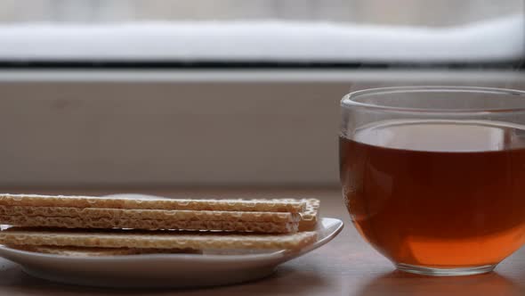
* **distance camera to the glass cup base at <445, 270>:** 60.1 centimeters
* **the surface at <441, 250> depth value:** 58.5 centimeters
* **estimated depth of the surface at <21, 205>:** 60.0 centimeters
* **the surface at <359, 168> depth (from camera):** 59.8 centimeters
* **estimated 3D distance, the surface at <359, 168> to the glass cup base at <445, 270>:** 6.1 centimeters
